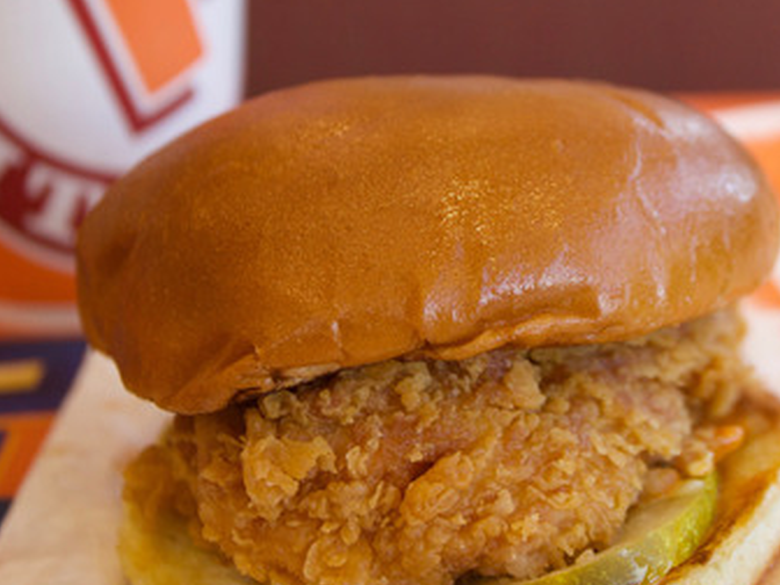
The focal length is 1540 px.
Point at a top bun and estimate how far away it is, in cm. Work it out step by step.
Pixel: (412, 230)
Endpoints: (84, 272), (767, 189)
Span in pixels = √((767 − 84)² + (272 − 189)²) = 688 px
Physical span ≈ 10.5 cm
Depth = focal length × physical span / span in pixels = 1540 × 10.5 / 688 = 23.5 cm
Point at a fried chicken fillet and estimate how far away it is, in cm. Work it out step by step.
Pixel: (456, 460)
Endpoints: (196, 516), (744, 386)
Span in pixels = √((744 − 196)² + (516 − 386)²) = 563 px
Physical span ≈ 8.7 cm
Depth = focal length × physical span / span in pixels = 1540 × 8.7 / 563 = 23.8 cm
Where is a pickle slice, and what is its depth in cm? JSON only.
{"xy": [593, 572], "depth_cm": 23.1}
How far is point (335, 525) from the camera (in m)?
0.23
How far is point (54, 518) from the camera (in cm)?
27.1
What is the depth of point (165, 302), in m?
0.23
